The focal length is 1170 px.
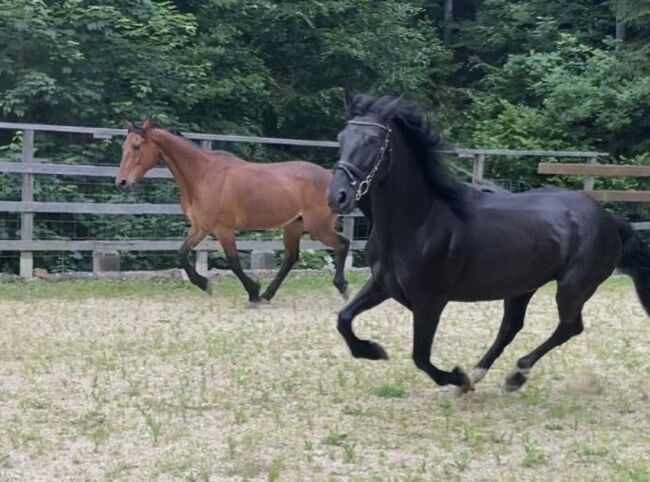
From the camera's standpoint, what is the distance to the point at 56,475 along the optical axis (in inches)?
194

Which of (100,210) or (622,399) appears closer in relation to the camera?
(622,399)

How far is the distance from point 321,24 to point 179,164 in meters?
9.30

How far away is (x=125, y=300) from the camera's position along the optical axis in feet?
36.9

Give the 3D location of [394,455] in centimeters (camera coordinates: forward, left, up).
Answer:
(534, -32, -98)

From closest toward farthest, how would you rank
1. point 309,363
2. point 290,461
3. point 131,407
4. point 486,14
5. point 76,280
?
point 290,461, point 131,407, point 309,363, point 76,280, point 486,14

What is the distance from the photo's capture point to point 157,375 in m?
7.22

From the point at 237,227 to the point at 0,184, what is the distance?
3.31 meters

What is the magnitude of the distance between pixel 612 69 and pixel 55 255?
10.8 metres

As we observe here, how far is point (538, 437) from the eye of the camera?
18.9 ft

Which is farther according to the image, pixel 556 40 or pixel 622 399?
pixel 556 40

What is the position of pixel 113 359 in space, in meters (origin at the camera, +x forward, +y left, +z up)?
(7.75, 1.41, -0.79)

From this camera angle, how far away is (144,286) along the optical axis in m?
12.4

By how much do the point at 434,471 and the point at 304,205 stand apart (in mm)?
6999

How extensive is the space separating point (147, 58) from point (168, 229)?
366 cm

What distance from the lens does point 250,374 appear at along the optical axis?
730cm

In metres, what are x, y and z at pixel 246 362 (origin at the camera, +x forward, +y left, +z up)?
(7.74, 0.52, -0.81)

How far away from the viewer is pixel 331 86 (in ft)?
65.8

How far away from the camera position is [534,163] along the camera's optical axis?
60.9 ft

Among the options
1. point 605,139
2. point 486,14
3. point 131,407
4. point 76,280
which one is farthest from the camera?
point 486,14

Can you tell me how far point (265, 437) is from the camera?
561 cm

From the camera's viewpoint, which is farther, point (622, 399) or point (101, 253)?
point (101, 253)

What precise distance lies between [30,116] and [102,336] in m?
7.96
